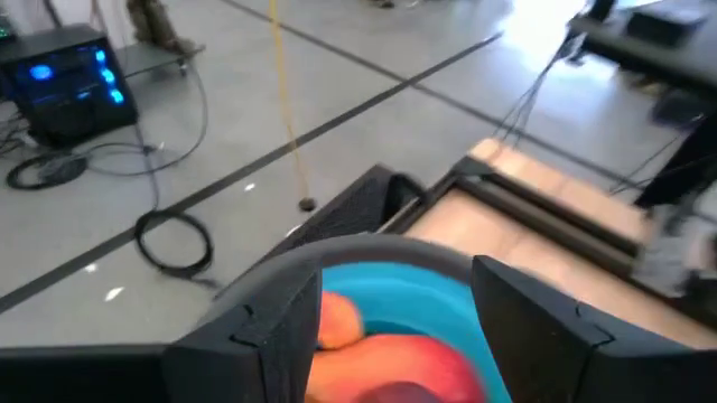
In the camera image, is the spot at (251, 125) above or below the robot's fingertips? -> above
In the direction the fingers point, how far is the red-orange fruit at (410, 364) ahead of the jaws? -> ~0.057 m
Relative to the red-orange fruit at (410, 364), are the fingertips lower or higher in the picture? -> higher
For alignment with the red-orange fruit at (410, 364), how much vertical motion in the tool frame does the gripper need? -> down: 0.091 m
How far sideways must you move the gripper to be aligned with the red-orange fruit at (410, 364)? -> right: 0.016 m
